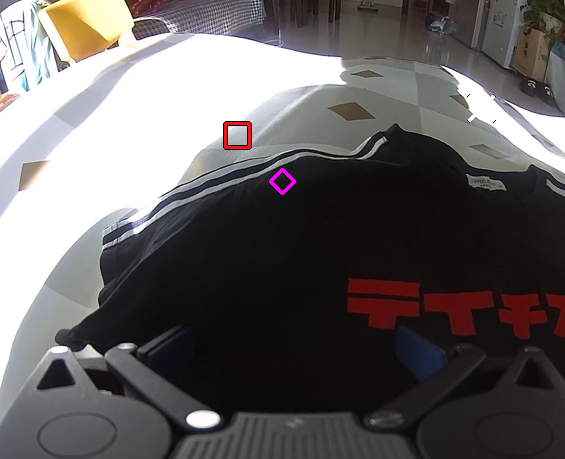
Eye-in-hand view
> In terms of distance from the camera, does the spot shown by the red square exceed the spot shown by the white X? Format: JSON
{"estimate": false}
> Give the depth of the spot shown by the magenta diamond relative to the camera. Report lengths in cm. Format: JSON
{"estimate_cm": 21.1}
